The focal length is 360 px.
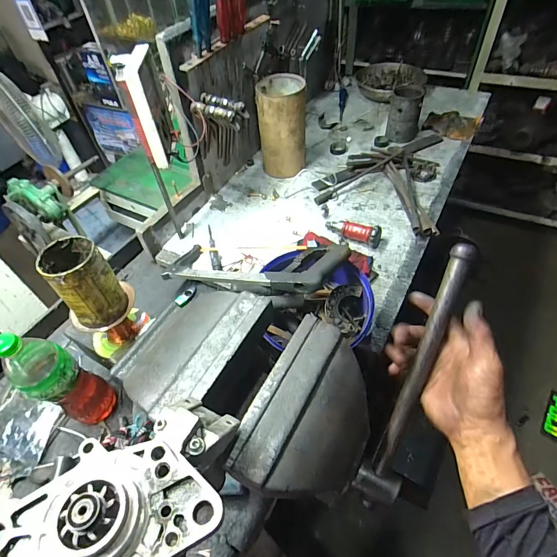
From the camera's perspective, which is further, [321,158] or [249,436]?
[321,158]

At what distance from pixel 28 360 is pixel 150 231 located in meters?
0.413

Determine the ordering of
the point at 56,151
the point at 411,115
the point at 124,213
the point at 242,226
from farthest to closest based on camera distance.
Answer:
the point at 56,151 → the point at 124,213 → the point at 411,115 → the point at 242,226

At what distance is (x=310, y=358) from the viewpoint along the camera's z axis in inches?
16.15

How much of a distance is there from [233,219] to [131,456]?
2.518 ft

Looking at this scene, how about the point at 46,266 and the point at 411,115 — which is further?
the point at 411,115

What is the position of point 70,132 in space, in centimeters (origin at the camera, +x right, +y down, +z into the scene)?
(-102.9, -71.9, 175.8)

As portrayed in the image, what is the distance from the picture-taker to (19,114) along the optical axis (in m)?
1.487

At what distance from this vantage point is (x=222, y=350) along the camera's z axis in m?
0.425

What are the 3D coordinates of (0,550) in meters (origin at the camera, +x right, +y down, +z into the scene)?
(-0.185, 0.181, 0.227)

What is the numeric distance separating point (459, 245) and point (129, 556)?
409mm

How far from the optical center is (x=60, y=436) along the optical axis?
0.638 metres

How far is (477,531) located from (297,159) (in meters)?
0.915

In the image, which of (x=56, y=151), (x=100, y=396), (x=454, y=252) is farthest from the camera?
(x=56, y=151)

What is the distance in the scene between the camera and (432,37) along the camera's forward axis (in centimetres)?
198.0

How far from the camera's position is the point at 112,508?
0.226 m

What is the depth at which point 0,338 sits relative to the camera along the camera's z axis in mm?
460

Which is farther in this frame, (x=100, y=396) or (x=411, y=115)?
(x=411, y=115)

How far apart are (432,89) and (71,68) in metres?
1.656

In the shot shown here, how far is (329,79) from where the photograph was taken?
4.652 ft

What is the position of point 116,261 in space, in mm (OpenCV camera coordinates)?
(-409, -42, 889)

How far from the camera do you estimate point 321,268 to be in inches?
24.78

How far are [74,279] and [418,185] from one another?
35.37 inches
